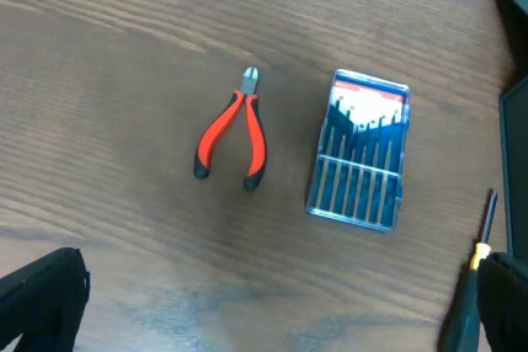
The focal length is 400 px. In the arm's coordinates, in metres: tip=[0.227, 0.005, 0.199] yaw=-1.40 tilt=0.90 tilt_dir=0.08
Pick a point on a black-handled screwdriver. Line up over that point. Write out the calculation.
Black-handled screwdriver: pixel (462, 332)
Where the gripper would land: (246, 301)
Error right in the image ≈ 0.156 m
Error up in the image ≈ -0.019 m
Image right, in the arm's axes = (cos(yaw), sin(yaw)) = (cos(-1.40), sin(-1.40)) = (0.170, -0.985)
Image up, in the arm's axes = (-sin(yaw), cos(yaw)) = (0.985, 0.170)
Move = error right × image right + error up × image up = 0.156 × (0.170, -0.985) + (-0.019) × (0.985, 0.170) = (0.008, -0.157) m
New position = tip + move = (0.227, 0.005) + (0.008, -0.157) = (0.235, -0.152) m
Length of the move = √(0.008² + (-0.157)²) = 0.157 m
Lined up before moving (within 0.02 m)? 0.157 ≥ 0.02, so no
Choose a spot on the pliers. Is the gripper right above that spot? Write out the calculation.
Pliers: pixel (244, 95)
Where the gripper would land: (246, 301)
Error right in the image ≈ -0.010 m
Error up in the image ≈ 0.163 m
Image right, in the arm's axes = (cos(yaw), sin(yaw)) = (cos(-1.40), sin(-1.40)) = (0.170, -0.985)
Image up, in the arm's axes = (-sin(yaw), cos(yaw)) = (0.985, 0.170)
Move = error right × image right + error up × image up = -0.010 × (0.170, -0.985) + 0.163 × (0.985, 0.170) = (0.159, 0.038) m
New position = tip + move = (0.227, 0.005) + (0.159, 0.038) = (0.386, 0.043) m
Length of the move = √(0.159² + 0.038²) = 0.163 m
Lined up (within 0.02 m)? 0.163 ≥ 0.02, so no
